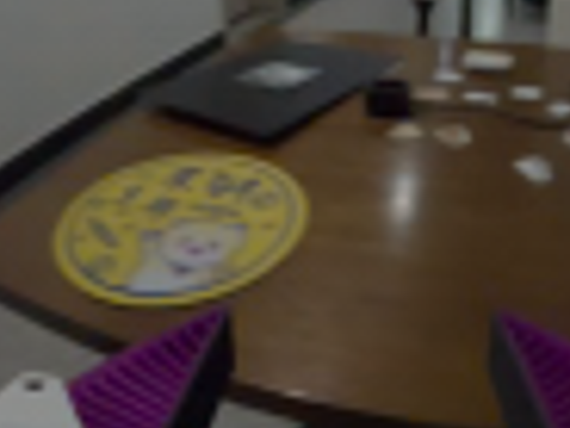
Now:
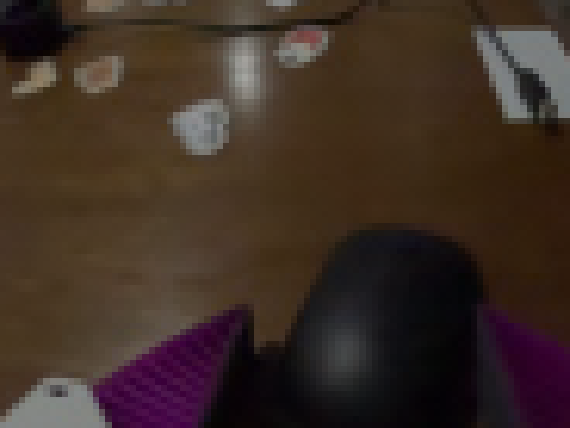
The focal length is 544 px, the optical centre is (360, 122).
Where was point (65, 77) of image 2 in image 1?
[427, 133]
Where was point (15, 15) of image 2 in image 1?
[383, 88]
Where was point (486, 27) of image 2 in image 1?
out of view
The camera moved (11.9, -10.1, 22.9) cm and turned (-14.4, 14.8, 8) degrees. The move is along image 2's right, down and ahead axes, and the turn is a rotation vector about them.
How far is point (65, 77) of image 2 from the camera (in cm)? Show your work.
Same point in image 1: (427, 133)
Lens distortion: too large to triangulate
Estimated depth: about 33.9 cm
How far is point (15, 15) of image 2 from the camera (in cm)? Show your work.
Same point in image 1: (383, 88)
Lens distortion: too large to triangulate
Estimated depth: about 35.4 cm
